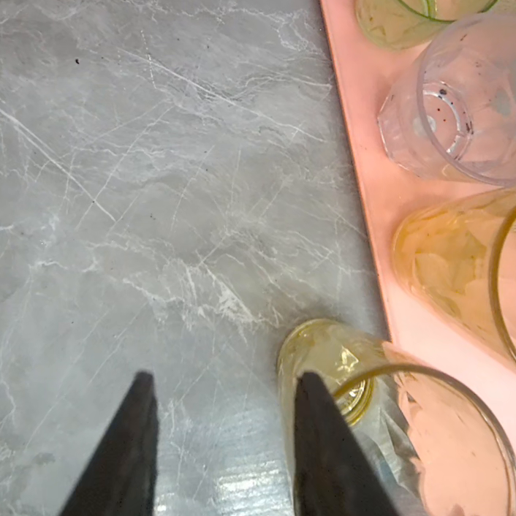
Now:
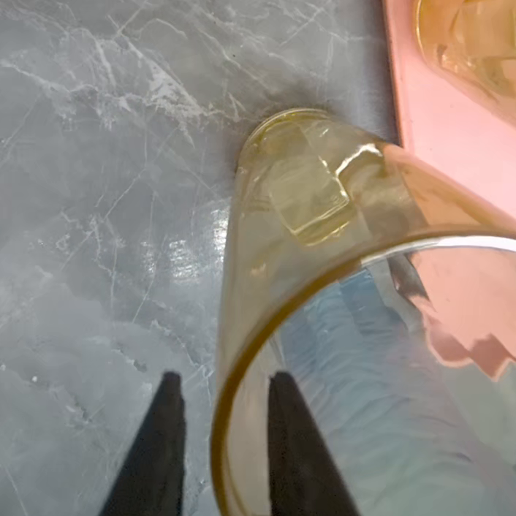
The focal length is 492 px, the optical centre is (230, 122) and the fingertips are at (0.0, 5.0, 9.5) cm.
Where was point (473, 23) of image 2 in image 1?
[422, 266]
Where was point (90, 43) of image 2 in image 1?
[182, 269]
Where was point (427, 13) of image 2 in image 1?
[399, 256]
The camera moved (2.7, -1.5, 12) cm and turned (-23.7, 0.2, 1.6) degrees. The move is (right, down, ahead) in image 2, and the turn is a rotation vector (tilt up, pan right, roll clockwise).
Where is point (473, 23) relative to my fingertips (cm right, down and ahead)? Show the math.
Match in image 1: (422, 266)
Lens distortion: small
With the camera's turn undone = (422, 266) rotated by (23.7, -0.2, -1.6) degrees = (415, 53)
Parallax in x = 415 - 473 = -58 px
Pixels from centre = 415 - 230 = 185 px
Depth = (focal length · move right - pixels from centre · move ahead) / parallax = (492 · 2.7 - 185 · 12) / (-58) = (1328.4 - 2220) / (-58) = -891.6 / (-58) = 15.4 cm
Right of the camera ≈ 7.6 cm
Down from the camera ≈ -2.9 cm
From the fingertips = (right, down, depth) - fingertips = (7.6, -2.9, 15.4) - (0.0, 5.0, 9.5) = (7.6, -7.9, 5.9) cm
If I closed now, would that point be between the fingertips? no
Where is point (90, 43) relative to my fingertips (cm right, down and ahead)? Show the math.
Match in image 1: (182, 269)
Lens distortion: small
With the camera's turn undone = (182, 269) rotated by (23.7, -0.2, -1.6) degrees = (183, 62)
Parallax in x = 183 - 90 = 93 px
Pixels from centre = 183 - 230 = -47 px
Depth = (focal length · move right - pixels from centre · move ahead) / parallax = (492 · 2.7 - (-47) · 12) / 93 = (1328.4 - (-564)) / 93 = 1892.4 / 93 = 20.3 cm
Right of the camera ≈ -5.8 cm
Down from the camera ≈ -3.1 cm
From the fingertips = (right, down, depth) - fingertips = (-5.8, -3.1, 20.3) - (0.0, 5.0, 9.5) = (-5.8, -8.1, 10.8) cm
If I closed now, would that point be between the fingertips? no
